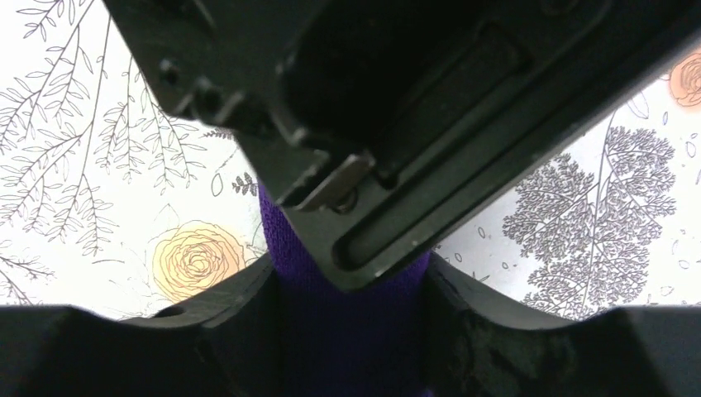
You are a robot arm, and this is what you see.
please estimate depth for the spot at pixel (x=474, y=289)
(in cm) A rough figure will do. approx. 9 cm
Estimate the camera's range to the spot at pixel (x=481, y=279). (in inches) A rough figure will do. approx. 7 in
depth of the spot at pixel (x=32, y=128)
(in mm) approx. 132 mm
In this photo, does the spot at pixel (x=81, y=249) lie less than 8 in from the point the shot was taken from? yes
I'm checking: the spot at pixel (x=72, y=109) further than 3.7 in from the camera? yes
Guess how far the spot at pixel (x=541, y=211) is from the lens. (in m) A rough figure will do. approx. 0.17 m
